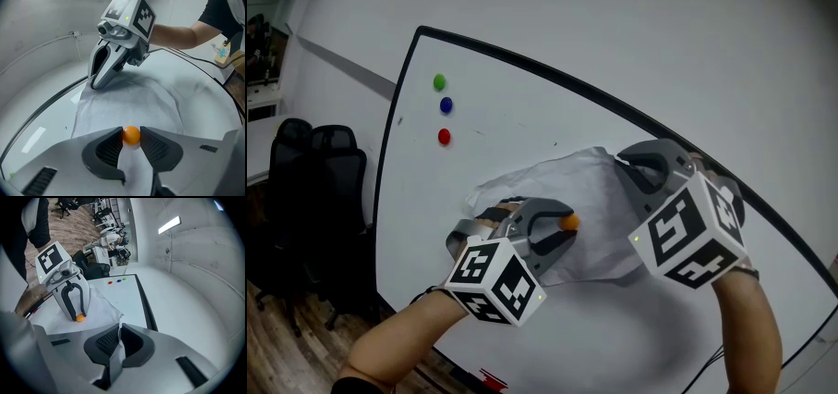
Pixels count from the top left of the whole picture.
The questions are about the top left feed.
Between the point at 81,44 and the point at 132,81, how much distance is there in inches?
59.89

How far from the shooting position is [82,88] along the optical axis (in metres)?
0.166

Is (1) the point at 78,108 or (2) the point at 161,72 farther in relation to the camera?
(2) the point at 161,72

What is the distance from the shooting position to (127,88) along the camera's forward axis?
0.160 meters

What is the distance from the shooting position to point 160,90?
0.161 m

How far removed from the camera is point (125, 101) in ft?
0.461

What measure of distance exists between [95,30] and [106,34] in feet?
5.363

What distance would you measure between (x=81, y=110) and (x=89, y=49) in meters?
1.667

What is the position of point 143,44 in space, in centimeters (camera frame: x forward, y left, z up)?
(10.3, -3.6, 9.9)

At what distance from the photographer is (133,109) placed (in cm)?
13.1

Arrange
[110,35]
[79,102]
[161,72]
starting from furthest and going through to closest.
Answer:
[161,72], [79,102], [110,35]

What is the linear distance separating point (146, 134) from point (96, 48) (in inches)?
7.83

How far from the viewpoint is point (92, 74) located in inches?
5.69

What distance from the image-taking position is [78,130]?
4.11 inches

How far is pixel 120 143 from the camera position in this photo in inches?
4.09

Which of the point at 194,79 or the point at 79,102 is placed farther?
the point at 194,79

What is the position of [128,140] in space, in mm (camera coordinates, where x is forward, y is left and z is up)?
(111, -10, -72)

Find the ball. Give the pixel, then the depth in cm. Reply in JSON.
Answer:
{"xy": [130, 135], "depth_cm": 11.1}
